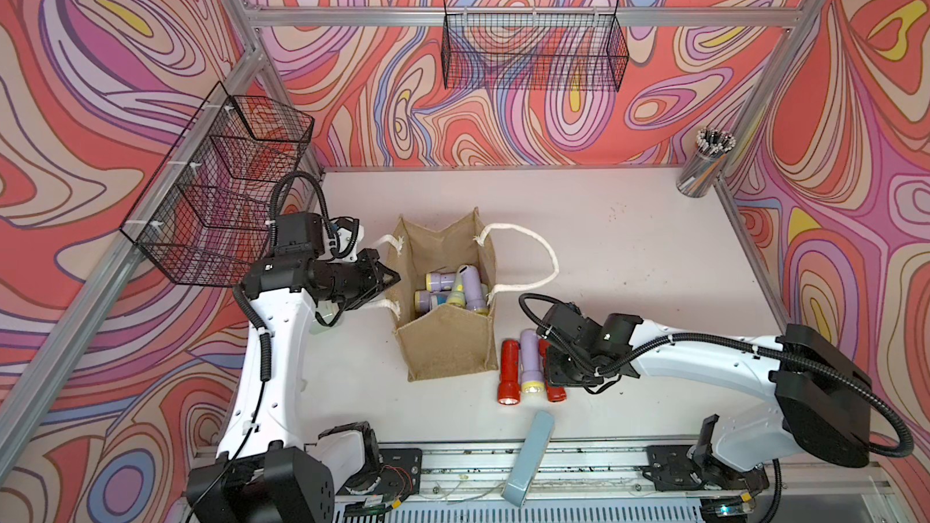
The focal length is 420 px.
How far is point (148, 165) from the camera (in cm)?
66.0
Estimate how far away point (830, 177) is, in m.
0.85
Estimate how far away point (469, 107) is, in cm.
110.5
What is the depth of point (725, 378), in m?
0.49
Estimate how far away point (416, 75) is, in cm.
104.0
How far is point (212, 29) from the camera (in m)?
0.83
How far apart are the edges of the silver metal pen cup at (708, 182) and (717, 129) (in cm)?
13.8
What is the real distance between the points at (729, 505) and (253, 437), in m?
0.77
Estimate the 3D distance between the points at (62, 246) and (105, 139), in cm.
15.9
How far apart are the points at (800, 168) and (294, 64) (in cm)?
117.6
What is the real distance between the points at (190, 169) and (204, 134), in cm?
7.8
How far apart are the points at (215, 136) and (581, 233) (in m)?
0.81
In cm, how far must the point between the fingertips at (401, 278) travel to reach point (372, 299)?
7.8
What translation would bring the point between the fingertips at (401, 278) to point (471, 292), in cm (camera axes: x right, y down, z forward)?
12.1, 4.4, 9.1
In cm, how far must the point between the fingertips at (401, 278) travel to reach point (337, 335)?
27.8
